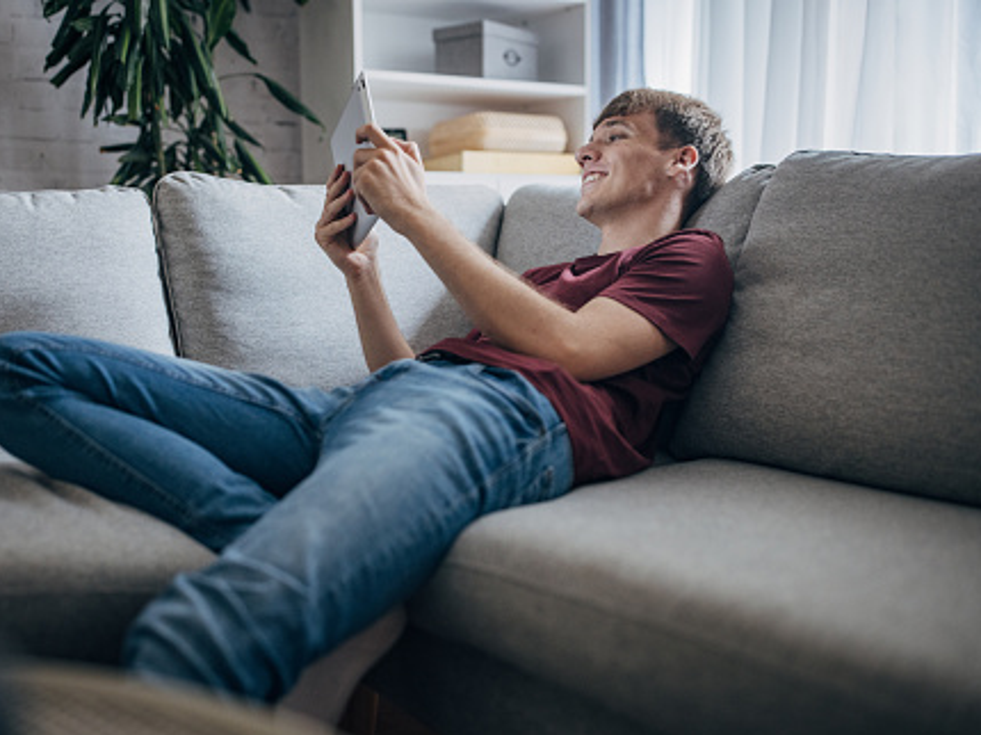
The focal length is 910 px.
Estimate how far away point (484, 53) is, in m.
2.881
